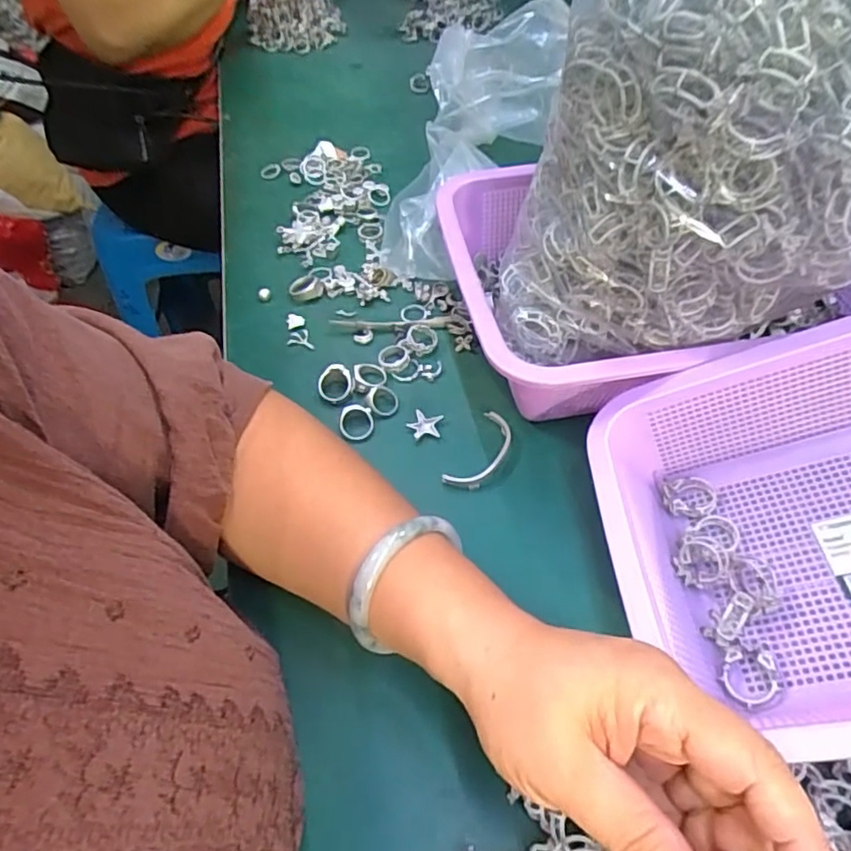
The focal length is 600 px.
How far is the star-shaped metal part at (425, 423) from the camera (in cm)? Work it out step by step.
Endpoints: (406, 423), (440, 423)
Physical size ≈ 2.4 cm
Size in the image = 440 - 406 = 34 px
Depth = focal length * physical size / size in the image = 600 * 2.4 / 34 = 42.4 cm
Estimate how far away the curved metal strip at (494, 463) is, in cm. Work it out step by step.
Endpoints: (501, 416), (453, 487)
Physical size ≈ 5.7 cm
Size in the image = sqrt((501 - 453)^2 + (487 - 416)^2) = 86 px
Depth = focal length * physical size / size in the image = 600 * 5.7 / 86 = 39.8 cm
